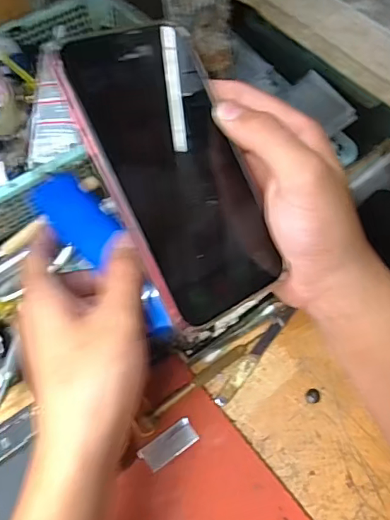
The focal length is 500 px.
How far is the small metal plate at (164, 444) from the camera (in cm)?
35.6
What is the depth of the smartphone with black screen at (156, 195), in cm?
25.6
